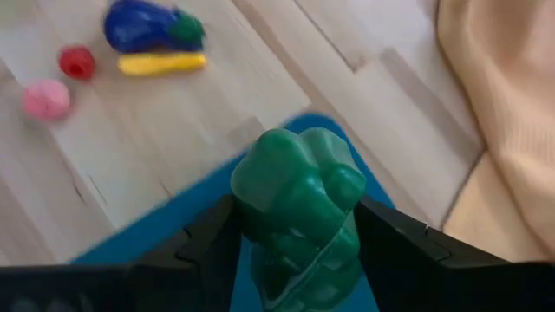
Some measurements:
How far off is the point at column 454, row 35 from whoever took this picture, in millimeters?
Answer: 225 mm
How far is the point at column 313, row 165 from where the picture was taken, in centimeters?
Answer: 8.0 cm
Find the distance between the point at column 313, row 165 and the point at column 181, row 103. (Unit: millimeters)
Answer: 172 mm
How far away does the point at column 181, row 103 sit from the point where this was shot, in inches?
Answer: 8.8 in
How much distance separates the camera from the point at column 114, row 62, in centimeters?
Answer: 22.7 cm
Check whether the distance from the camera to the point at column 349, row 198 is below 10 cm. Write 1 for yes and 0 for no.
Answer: 1
